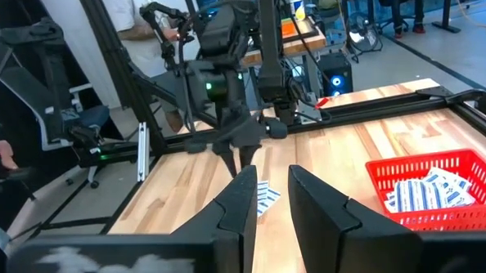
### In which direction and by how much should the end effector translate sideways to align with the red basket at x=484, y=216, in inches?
That's 11 inches right.

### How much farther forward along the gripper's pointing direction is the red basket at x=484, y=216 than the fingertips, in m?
0.17 metres in the pointing direction.

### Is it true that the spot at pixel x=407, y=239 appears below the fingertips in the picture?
Yes.

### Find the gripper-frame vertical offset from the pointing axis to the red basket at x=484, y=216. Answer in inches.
Shift 6 inches down.

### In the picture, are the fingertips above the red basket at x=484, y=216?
Yes.

